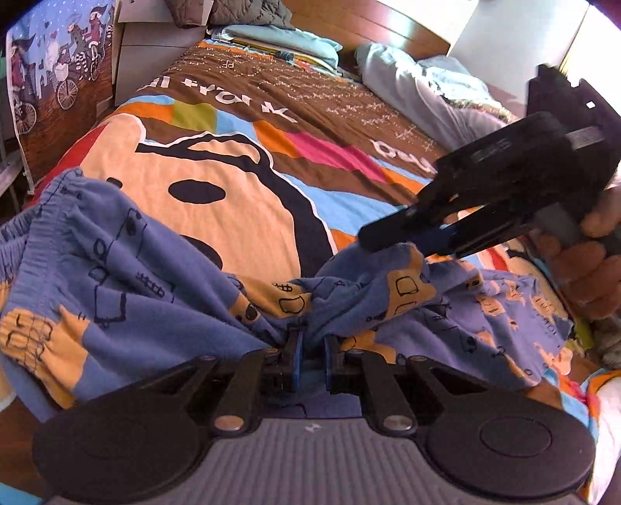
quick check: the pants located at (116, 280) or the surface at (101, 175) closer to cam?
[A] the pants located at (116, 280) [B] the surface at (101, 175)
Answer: [A] the pants located at (116, 280)
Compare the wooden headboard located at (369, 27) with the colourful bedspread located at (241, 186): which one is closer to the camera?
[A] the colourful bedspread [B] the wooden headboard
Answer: [A] the colourful bedspread
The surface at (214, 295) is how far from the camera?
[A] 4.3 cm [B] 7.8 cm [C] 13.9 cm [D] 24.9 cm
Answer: [C] 13.9 cm
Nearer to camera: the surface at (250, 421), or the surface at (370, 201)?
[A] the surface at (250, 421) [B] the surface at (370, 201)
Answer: [A] the surface at (250, 421)
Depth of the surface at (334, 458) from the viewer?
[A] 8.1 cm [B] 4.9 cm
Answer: [B] 4.9 cm
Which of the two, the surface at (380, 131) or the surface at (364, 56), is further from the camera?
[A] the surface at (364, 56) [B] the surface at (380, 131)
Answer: [A] the surface at (364, 56)
